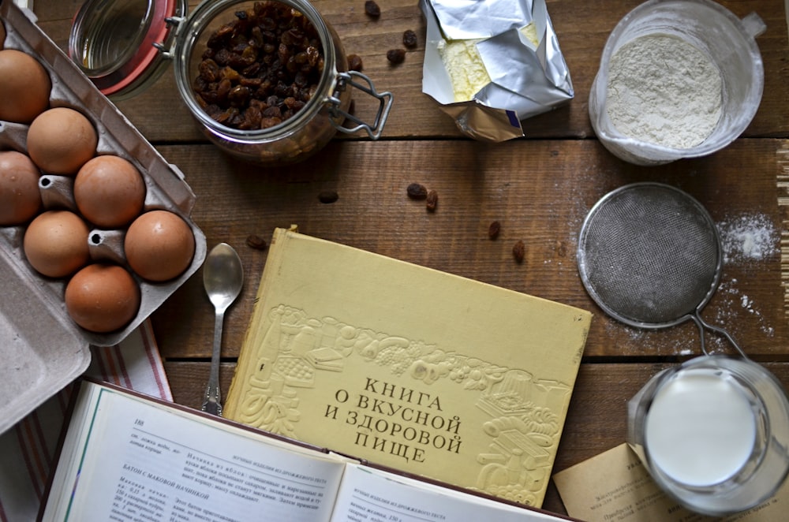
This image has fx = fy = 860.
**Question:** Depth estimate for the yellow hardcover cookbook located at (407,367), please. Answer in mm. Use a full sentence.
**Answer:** The estimated depth of the yellow hardcover cookbook located at (407,367) from the camera is 531 mm.

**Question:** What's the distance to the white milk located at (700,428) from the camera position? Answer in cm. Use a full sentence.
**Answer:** The white milk located at (700,428) lies at roughly 50.1 cm from the camera.

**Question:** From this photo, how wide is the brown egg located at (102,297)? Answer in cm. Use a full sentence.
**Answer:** To grasp the brown egg located at (102,297), the gripper must open about 4.3 cm.

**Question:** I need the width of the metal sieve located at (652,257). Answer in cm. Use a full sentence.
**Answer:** In reality, the metal sieve located at (652,257) is 8.9 cm wide.

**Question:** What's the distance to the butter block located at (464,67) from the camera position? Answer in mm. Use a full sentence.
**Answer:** In camera coordinates, the butter block located at (464,67) has a depth of 529 mm.

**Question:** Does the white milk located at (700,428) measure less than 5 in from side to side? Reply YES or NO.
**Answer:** YES.

